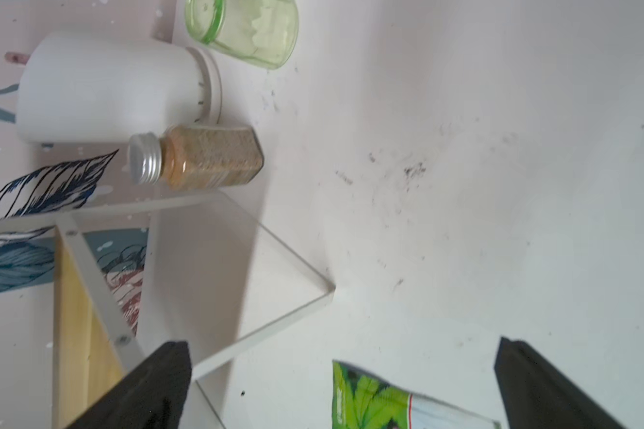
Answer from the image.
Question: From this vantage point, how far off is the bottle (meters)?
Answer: 0.304

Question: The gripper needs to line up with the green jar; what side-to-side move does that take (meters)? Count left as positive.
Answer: 0.086

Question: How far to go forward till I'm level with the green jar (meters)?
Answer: 0.236

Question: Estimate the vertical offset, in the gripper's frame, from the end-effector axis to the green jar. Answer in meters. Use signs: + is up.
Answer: 0.073

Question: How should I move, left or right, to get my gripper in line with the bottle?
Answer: left

